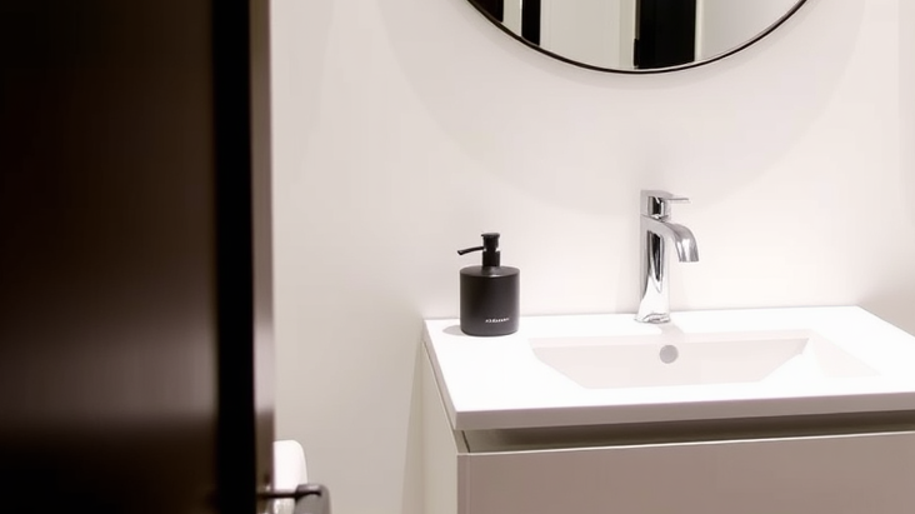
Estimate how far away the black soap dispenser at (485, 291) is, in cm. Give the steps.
Edge pixels: (489, 232), (491, 336)
Physical size ≈ 13.4 cm
Size in the image = sqrt((491 - 489)^2 + (336 - 232)^2) = 104 px
Focal length ≈ 1420 px
Distance = focal length * physical size / size in the image = 1420 * 13.4 / 104 = 183.0 cm
